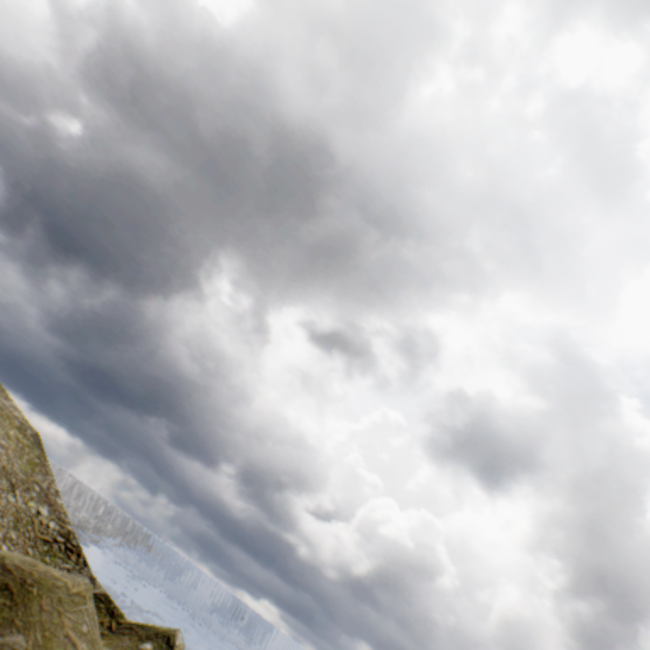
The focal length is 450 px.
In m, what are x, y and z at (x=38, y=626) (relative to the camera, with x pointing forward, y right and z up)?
(19.27, -11.18, -11.85)

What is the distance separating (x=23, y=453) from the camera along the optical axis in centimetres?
5053

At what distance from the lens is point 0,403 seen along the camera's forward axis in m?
55.1

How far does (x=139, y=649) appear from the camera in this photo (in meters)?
36.3

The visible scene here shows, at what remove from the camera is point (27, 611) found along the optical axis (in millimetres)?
19202

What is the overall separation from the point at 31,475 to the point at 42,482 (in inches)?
52.7

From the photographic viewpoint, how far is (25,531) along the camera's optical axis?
4266cm

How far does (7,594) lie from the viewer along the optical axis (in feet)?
62.3

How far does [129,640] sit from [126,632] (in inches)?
60.6

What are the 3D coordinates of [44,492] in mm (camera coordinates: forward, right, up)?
(48541, -28061, -16728)

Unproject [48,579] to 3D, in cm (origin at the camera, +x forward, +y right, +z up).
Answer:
(2127, -1199, -1108)

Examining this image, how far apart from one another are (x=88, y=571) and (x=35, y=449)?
1631 cm

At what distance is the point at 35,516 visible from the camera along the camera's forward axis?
148 feet

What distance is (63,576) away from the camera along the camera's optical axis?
73.4ft

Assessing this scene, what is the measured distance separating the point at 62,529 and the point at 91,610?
2893 centimetres

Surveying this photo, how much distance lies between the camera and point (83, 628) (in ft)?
69.4
